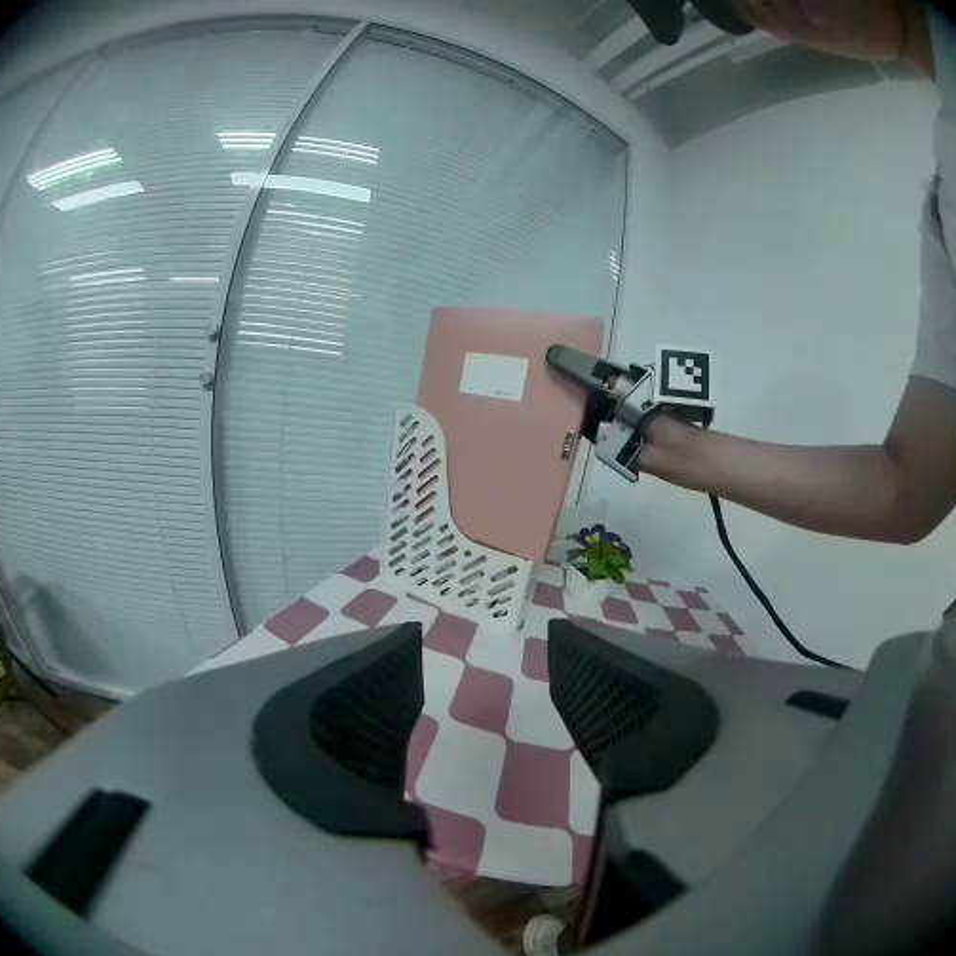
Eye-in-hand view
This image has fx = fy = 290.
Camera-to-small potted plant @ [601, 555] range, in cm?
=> 45.9
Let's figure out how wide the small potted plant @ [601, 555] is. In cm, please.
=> 10.7
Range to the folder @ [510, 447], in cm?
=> 36.9
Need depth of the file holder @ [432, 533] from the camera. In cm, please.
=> 42.9
